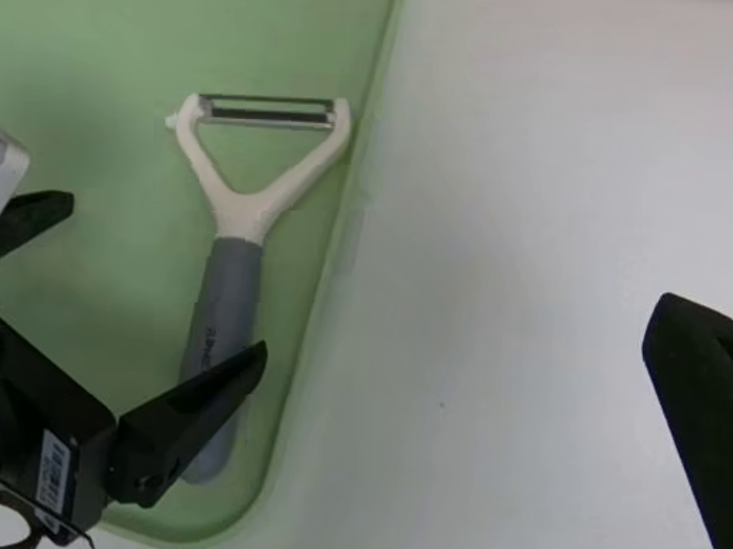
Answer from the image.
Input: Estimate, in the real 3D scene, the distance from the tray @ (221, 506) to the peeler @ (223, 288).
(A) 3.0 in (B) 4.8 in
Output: A
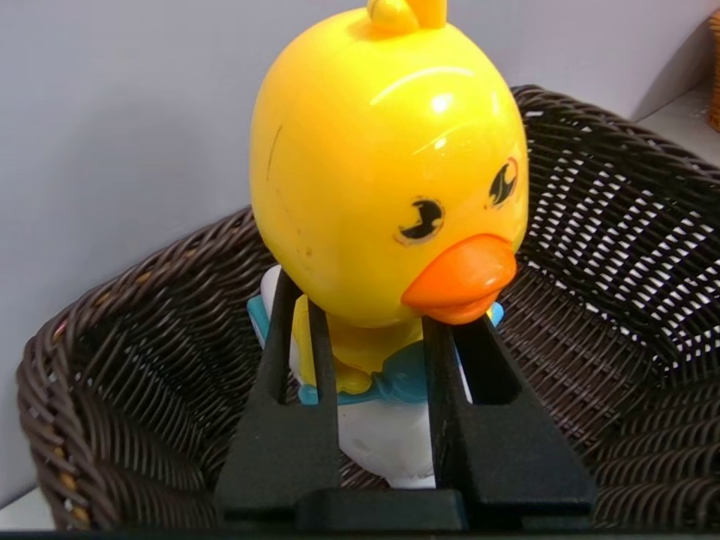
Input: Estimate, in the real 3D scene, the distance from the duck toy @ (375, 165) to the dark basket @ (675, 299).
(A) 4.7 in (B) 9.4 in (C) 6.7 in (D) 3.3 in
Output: B
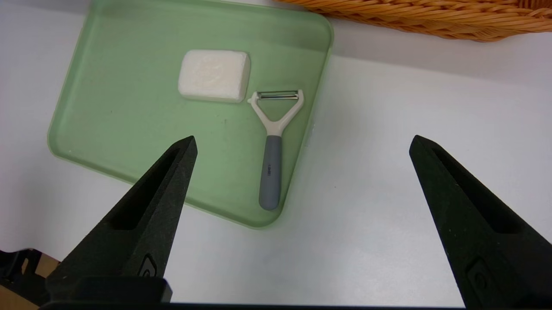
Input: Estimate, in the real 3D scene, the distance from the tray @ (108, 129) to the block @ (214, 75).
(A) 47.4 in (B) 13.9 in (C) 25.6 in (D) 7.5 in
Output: D
